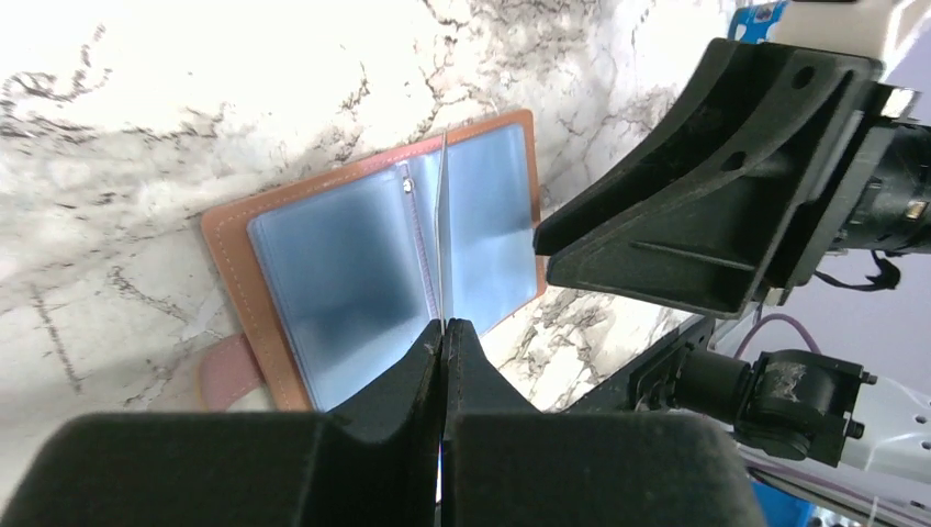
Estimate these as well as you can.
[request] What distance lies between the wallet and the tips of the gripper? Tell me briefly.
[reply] My estimate: 0.053 m.
